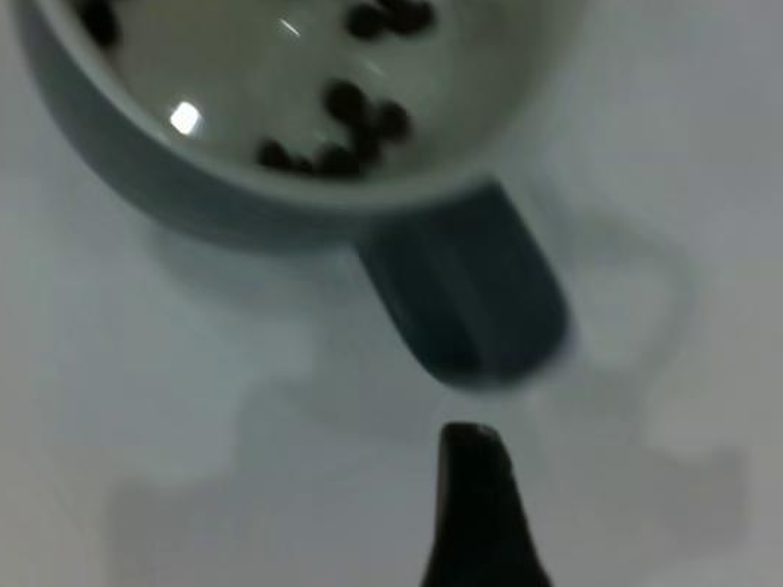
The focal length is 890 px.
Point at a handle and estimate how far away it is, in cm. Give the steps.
Position in the image: (464, 278)
Edge pixels: (430, 213), (514, 380)
Apparent size = sqrt((514 - 430)**2 + (380 - 213)**2) = 187 px
Real size ~ 4.4 cm
Depth = focal length * real size / apparent size = 890 * 4.4 / 187 = 20.9 cm
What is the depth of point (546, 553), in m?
0.215
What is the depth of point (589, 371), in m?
0.216
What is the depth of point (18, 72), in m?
0.193
